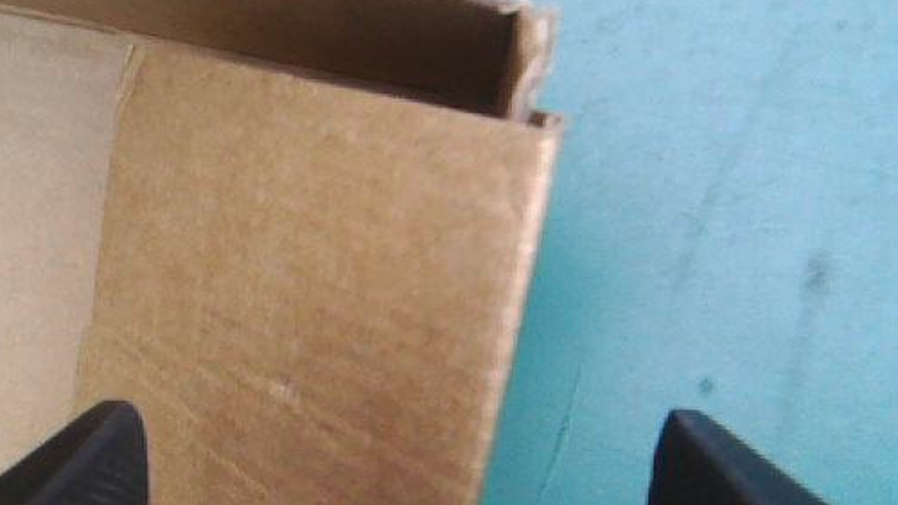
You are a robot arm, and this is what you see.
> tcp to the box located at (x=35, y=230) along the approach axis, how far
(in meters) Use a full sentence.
Along the gripper's pointing direction, the box lies ahead of the fingertips by 0.11 m.
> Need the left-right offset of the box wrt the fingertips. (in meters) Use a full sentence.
Measured sideways from the fingers, the position of the box is 0.09 m left.
